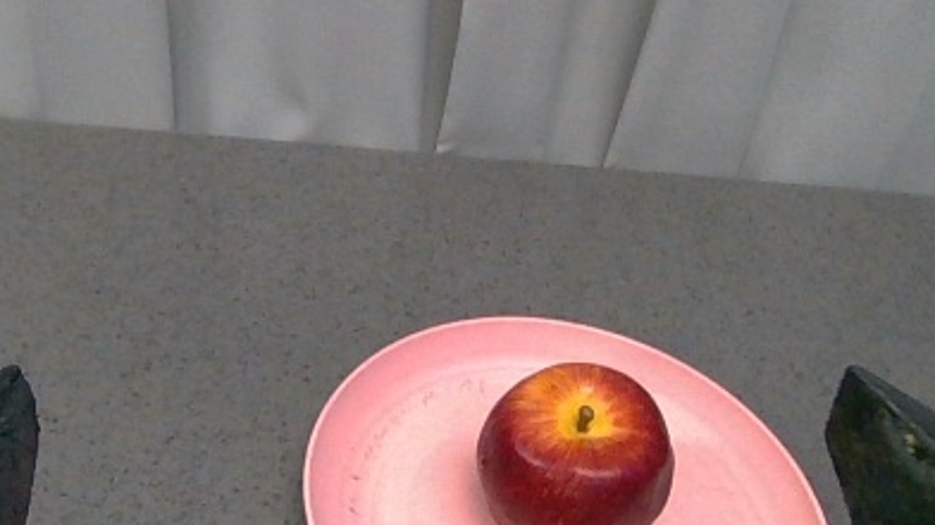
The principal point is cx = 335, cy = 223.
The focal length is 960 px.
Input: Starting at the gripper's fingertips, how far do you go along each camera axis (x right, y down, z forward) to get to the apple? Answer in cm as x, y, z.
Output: (8.6, 7.4, 27.2)
